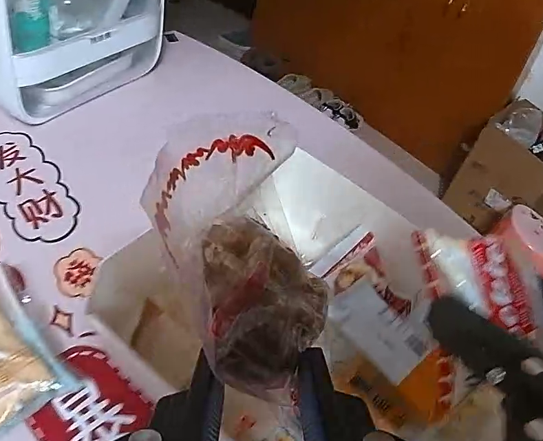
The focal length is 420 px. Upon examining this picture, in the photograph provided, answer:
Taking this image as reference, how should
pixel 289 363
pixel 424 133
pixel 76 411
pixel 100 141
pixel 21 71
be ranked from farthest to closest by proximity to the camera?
1. pixel 424 133
2. pixel 100 141
3. pixel 21 71
4. pixel 76 411
5. pixel 289 363

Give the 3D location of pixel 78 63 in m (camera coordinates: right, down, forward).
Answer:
(-0.239, -0.202, 0.469)

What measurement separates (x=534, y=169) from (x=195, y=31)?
2.089 metres

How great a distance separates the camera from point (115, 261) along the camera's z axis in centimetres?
28.4

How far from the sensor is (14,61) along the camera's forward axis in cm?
40.1

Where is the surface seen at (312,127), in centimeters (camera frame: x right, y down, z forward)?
(5.8, -13.2, 59.1)

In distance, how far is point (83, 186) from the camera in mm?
438

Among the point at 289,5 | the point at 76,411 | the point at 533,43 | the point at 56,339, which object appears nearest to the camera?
the point at 76,411

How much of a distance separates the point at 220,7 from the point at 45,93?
283.7 cm

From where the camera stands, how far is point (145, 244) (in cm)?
30.5

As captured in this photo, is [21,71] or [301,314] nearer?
[301,314]

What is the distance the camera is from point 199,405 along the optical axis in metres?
0.090

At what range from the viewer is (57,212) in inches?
16.01

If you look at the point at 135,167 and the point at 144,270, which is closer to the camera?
the point at 144,270

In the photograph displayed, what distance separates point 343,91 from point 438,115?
0.510m

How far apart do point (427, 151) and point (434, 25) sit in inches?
23.29

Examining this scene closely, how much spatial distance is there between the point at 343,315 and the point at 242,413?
108 millimetres

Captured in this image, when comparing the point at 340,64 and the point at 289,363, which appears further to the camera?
the point at 340,64

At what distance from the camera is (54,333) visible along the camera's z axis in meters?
0.318

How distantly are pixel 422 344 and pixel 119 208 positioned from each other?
0.322 m

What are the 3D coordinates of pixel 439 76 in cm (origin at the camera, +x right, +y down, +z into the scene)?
(72.6, -63.1, 166.3)

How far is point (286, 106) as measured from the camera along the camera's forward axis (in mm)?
620

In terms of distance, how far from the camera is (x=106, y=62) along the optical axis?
1.717ft
